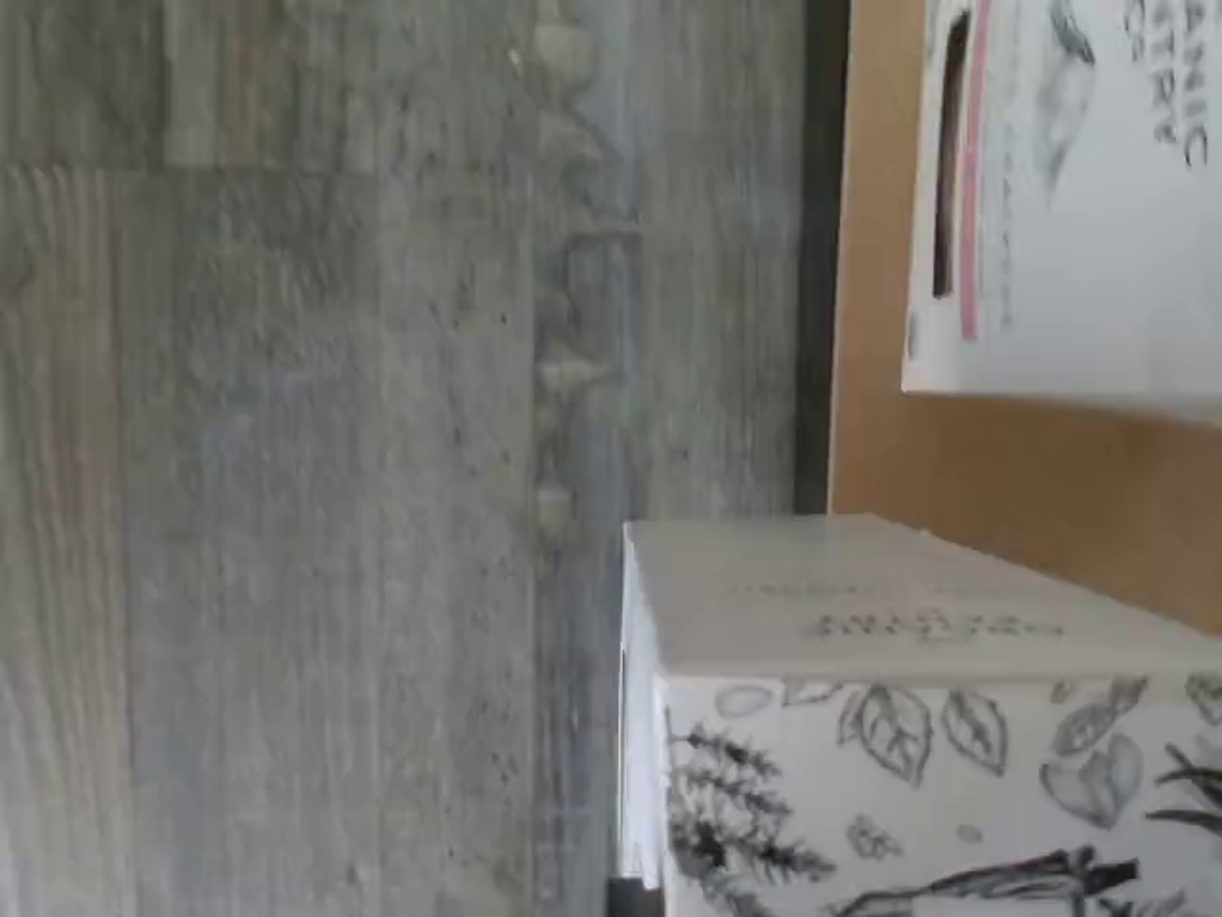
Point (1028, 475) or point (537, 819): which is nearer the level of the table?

point (537, 819)

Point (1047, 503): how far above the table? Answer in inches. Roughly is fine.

3

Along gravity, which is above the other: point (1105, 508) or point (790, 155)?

point (1105, 508)

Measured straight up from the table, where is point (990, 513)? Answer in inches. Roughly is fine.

3

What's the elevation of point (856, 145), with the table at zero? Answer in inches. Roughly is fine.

3

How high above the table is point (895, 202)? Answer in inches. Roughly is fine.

3

